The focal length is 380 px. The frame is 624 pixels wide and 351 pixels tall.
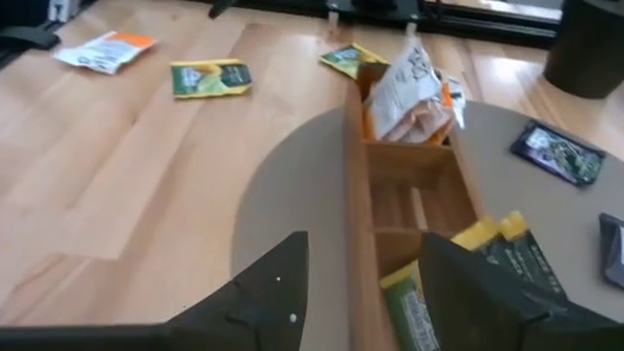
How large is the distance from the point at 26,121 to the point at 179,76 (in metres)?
0.132

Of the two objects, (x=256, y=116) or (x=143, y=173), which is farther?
(x=256, y=116)

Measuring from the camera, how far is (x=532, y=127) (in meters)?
0.367

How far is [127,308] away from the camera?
0.710 ft

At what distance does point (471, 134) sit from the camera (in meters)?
0.359

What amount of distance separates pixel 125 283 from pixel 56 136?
16.0 centimetres

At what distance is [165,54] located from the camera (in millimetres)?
423

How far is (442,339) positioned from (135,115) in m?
0.326

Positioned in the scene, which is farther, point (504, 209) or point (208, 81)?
point (208, 81)

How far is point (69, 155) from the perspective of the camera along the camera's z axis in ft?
0.987

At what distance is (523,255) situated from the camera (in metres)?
0.175

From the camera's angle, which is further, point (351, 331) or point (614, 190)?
point (614, 190)

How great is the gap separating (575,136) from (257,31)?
381 millimetres

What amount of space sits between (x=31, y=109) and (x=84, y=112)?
0.042 meters

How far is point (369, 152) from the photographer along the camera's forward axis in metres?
0.265

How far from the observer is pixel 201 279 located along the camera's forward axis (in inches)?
9.14

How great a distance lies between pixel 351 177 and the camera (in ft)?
0.833

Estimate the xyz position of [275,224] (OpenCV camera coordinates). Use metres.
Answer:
(-0.025, 0.034, 0.266)

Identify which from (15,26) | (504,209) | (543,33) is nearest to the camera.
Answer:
(504,209)

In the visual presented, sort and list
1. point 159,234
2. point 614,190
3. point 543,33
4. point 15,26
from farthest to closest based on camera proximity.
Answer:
point 543,33 > point 15,26 > point 614,190 > point 159,234

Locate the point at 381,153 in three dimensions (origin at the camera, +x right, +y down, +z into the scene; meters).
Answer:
(0.049, -0.016, 0.266)

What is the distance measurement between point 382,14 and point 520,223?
402 millimetres

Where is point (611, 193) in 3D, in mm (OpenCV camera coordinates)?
(261, 15, 313)
